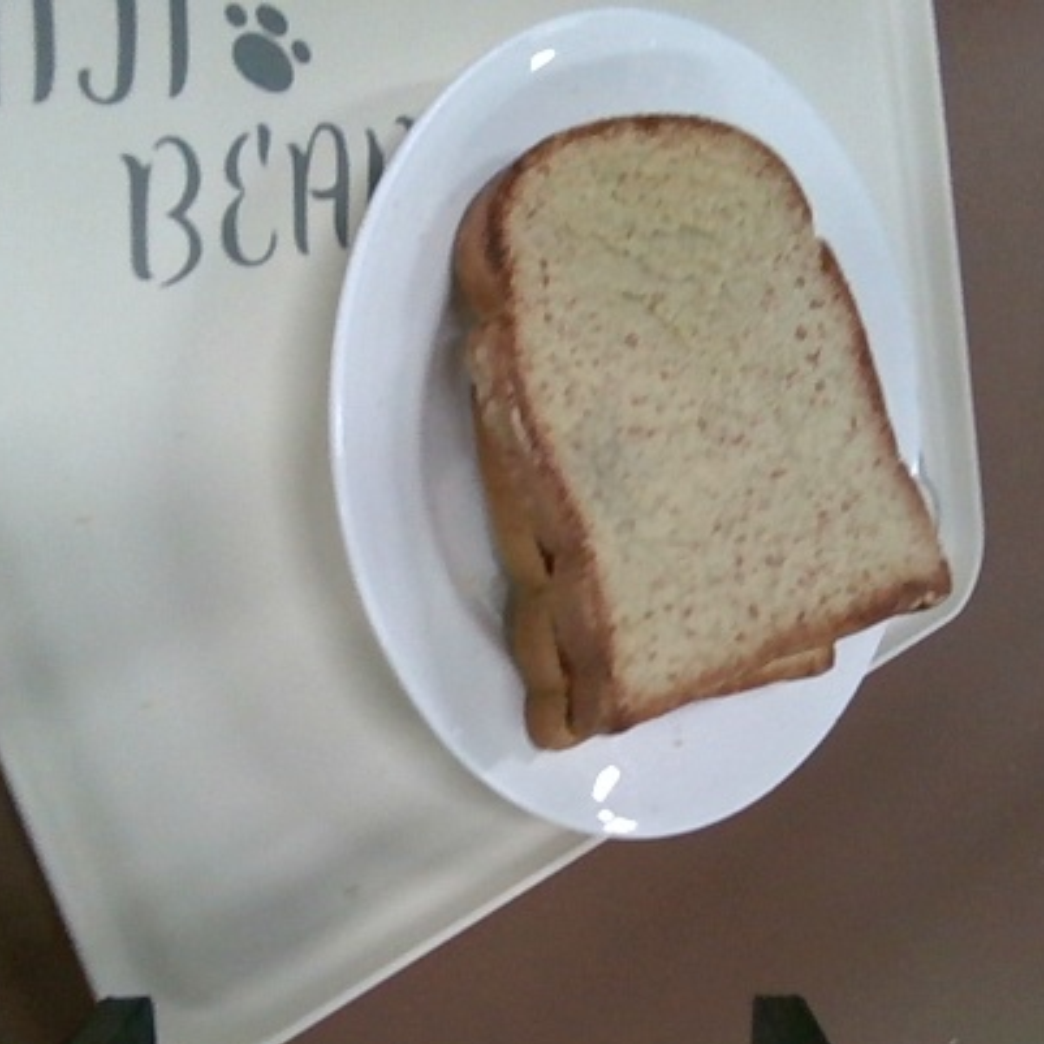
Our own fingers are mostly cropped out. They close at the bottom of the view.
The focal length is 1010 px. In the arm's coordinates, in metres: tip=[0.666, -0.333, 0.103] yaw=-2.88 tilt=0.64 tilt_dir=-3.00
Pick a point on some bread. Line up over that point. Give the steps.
Bread: pixel (706, 506)
Spot straight below the gripper: (237, 848)
Error right in the image ≈ 0.100 m
Error up in the image ≈ 0.079 m
Image right, in the arm's axes = (cos(yaw), sin(yaw)) = (cos(-2.88), sin(-2.88)) = (-0.966, -0.259)
Image up, in the arm's axes = (-sin(yaw), cos(yaw)) = (0.259, -0.966)
Move = error right × image right + error up × image up = 0.100 × (-0.966, -0.259) + 0.079 × (0.259, -0.966) = (-0.076, -0.102) m
Goal = tip + move = (0.666, -0.333) + (-0.076, -0.102) = (0.590, -0.435) m
Length of the move = √((-0.076)² + (-0.102)²) = 0.127 m
Lined up before moving (within 0.02 m)? 0.127 ≥ 0.02, so no
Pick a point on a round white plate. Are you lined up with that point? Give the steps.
Round white plate: pixel (683, 769)
Spot straight below the gripper: (237, 848)
Error right in the image ≈ 0.128 m
Error up in the image ≈ 0.000 m
Image right, in the arm's axes = (cos(yaw), sin(yaw)) = (cos(-2.88), sin(-2.88)) = (-0.966, -0.259)
Image up, in the arm's axes = (-sin(yaw), cos(yaw)) = (0.259, -0.966)
Move = error right × image right + error up × image up = 0.128 × (-0.966, -0.259) + 0.000 × (0.259, -0.966) = (-0.124, -0.033) m
Goal = tip + move = (0.666, -0.333) + (-0.124, -0.033) = (0.542, -0.366) m
Length of the move = √((-0.124)² + (-0.033)²) = 0.128 m
Lined up (within 0.02 m)? 0.128 ≥ 0.02, so no
